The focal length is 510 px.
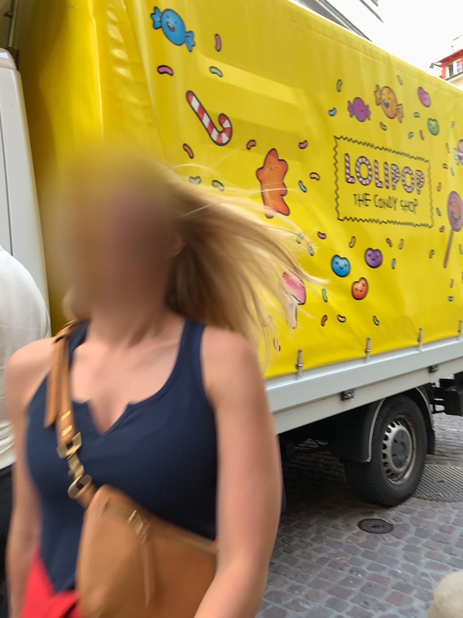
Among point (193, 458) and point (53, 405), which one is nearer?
point (193, 458)

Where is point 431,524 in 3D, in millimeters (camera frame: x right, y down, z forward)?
(1124, 1222, 2898)

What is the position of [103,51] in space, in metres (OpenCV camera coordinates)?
(-0.45, -0.89, 1.78)

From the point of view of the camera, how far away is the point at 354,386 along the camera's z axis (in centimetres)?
283

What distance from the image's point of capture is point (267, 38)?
7.79ft

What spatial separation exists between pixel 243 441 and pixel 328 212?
2.13 m

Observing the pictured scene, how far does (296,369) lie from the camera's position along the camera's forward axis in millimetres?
2416

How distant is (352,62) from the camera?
280cm

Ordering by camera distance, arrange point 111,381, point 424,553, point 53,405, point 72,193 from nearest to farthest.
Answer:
point 111,381 → point 53,405 → point 72,193 → point 424,553

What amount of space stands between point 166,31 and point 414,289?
2.11 metres

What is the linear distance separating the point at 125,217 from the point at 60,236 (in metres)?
1.35

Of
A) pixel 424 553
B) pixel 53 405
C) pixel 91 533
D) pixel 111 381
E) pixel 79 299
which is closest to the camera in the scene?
pixel 91 533

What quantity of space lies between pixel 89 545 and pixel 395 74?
3.21 metres

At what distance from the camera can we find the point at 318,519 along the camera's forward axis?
300 cm

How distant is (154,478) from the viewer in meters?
0.67

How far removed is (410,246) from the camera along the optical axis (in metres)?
3.19

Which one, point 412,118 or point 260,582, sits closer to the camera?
point 260,582

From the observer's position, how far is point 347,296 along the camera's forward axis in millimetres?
2744

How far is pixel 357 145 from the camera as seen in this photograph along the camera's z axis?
283cm

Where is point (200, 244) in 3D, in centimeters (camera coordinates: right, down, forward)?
(-5, -10, 78)

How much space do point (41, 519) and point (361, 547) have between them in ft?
7.06

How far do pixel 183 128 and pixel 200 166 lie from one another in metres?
0.16

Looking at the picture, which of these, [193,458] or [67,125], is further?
[67,125]
